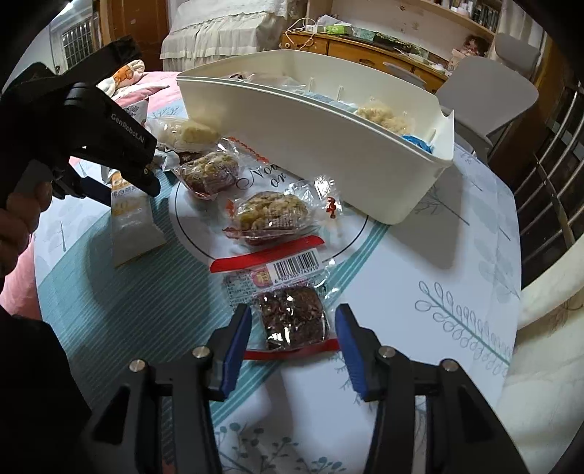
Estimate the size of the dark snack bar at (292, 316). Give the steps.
Actual size ~ 4.0 cm
Endpoints: (263, 324), (323, 309)
Size in the image = sqrt((323 - 263)**2 + (324 - 309)**2) = 62 px
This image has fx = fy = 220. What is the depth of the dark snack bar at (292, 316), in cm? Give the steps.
Distance = focal length * actual size / size in the image = 220 * 4.0 / 62 = 14.2 cm
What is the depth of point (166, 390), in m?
0.06
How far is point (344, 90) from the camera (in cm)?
30.7
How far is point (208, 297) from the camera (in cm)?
14.9
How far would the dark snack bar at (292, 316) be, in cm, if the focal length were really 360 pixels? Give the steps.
Distance = focal length * actual size / size in the image = 360 * 4.0 / 62 = 23.2 cm
